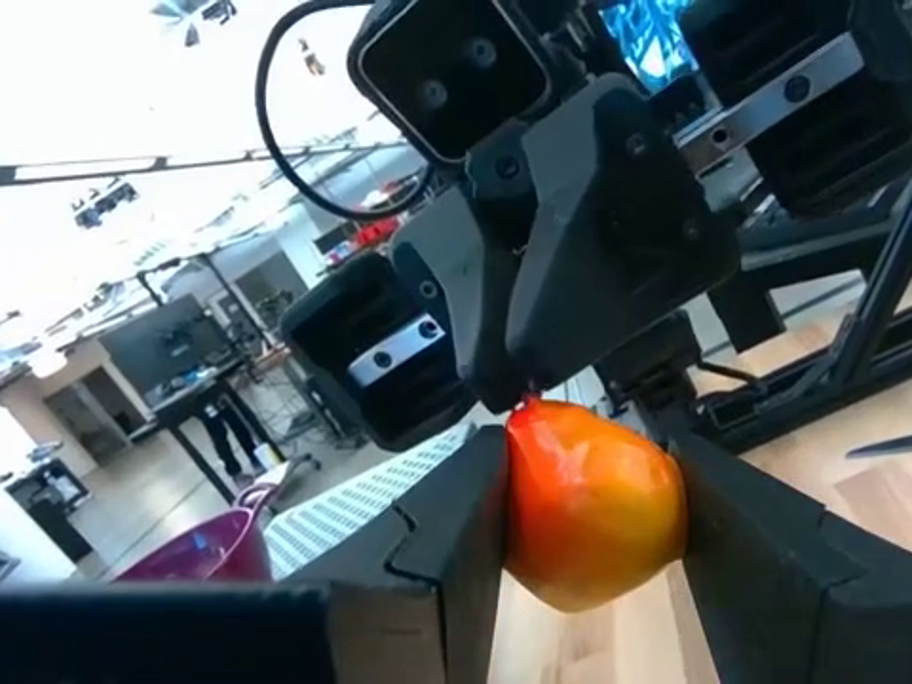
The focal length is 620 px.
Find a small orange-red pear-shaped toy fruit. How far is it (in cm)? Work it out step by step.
Location: (597, 519)
Opposite edges: (594, 605), (597, 417)
Apparent size = sqrt((597 - 594)^2 + (605 - 417)^2) = 188 px
Physical size ≈ 2.8 cm
Depth = focal length * physical size / apparent size = 620 * 2.8 / 188 = 9.2 cm
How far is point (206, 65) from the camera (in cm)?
416.5
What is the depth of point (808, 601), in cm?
6.1
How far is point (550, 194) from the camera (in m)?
0.140
